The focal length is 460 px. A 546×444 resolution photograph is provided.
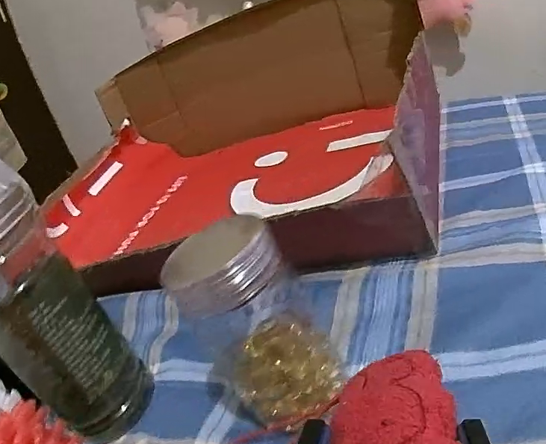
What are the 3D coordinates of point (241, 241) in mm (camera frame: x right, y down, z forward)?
(-10, 6, 150)

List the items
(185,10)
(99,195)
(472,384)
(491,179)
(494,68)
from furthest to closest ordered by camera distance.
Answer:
1. (185,10)
2. (494,68)
3. (99,195)
4. (491,179)
5. (472,384)

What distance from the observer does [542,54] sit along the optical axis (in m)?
1.044

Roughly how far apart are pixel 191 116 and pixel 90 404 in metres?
0.381

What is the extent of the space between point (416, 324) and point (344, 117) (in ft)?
1.003

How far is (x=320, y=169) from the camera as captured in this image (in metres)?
0.371

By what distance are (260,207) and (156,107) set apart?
258mm

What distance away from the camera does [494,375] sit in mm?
148

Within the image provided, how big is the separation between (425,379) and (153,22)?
1495 millimetres

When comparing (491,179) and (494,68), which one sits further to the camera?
(494,68)

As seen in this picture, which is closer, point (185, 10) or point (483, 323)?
point (483, 323)

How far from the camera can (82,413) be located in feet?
0.659

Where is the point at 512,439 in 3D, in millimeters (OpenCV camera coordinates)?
(77, 70, 123)

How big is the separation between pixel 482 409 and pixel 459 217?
0.426 ft

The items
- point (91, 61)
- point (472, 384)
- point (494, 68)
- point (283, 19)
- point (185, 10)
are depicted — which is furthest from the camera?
point (91, 61)

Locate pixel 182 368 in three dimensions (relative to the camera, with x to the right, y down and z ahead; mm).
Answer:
(-49, 73, 230)

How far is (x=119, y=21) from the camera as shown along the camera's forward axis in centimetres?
139.4

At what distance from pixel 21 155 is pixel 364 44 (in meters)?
1.503

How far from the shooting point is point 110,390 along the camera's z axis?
20.8 centimetres

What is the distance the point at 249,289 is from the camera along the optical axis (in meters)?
0.148

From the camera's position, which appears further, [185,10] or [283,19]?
[185,10]

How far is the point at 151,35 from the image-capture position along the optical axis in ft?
4.423

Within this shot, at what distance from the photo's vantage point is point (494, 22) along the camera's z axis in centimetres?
105.2
